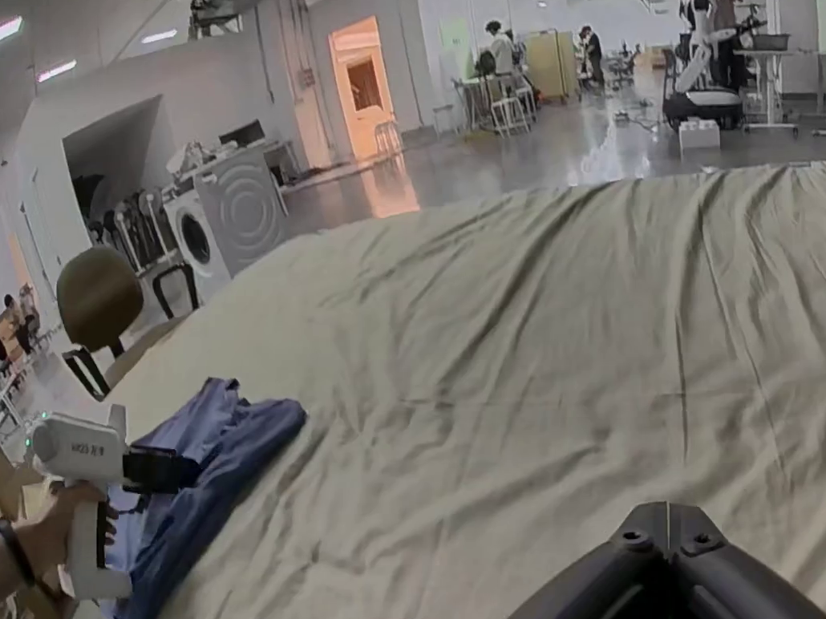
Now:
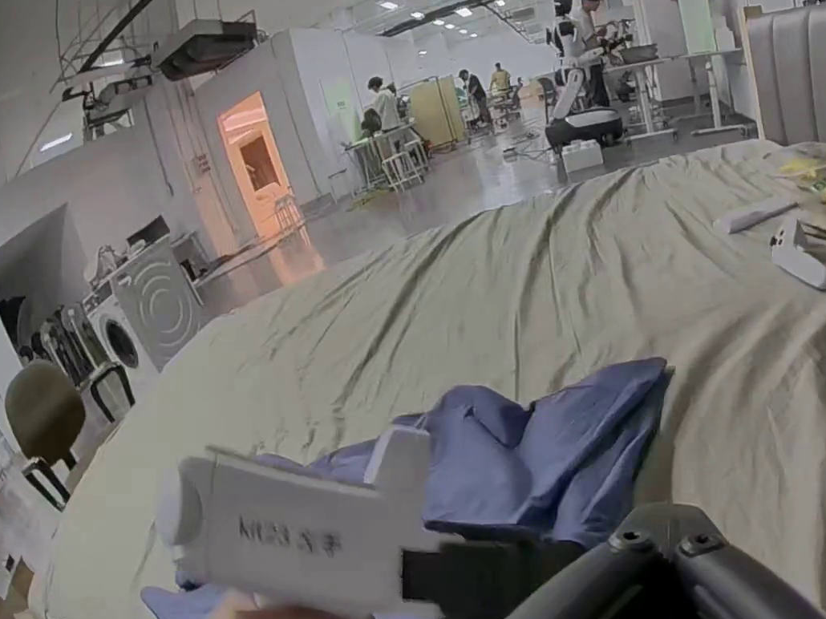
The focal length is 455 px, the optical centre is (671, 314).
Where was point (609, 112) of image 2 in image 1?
[732, 95]
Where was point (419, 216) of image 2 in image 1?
[521, 165]
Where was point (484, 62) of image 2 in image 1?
[604, 23]
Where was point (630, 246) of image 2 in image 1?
[801, 262]
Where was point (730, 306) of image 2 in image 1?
out of view
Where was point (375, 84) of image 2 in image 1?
[493, 28]
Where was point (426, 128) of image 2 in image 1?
[538, 78]
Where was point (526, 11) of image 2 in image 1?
out of view
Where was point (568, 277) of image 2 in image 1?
[734, 285]
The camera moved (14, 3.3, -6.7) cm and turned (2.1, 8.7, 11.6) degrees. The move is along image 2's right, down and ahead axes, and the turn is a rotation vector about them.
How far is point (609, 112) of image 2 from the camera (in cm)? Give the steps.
Same point in image 1: (732, 95)
Lens distortion: too large to triangulate
Estimated depth ≈ 389.0 cm
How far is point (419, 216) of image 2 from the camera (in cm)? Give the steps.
Same point in image 1: (521, 165)
Lens distortion: too large to triangulate
Estimated depth ≈ 364.9 cm
